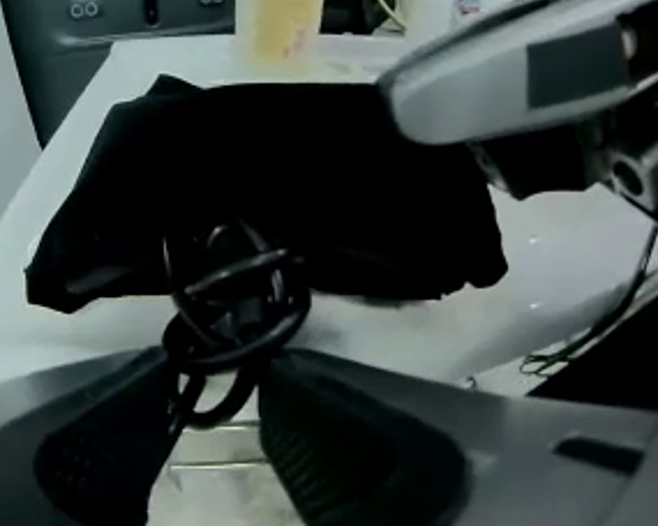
depth of the spot at [409, 104]	10.1 centimetres
closer one (the spot at [455, 19], the spot at [400, 132])	the spot at [400, 132]
depth to the spot at [220, 74]	36.6 centimetres
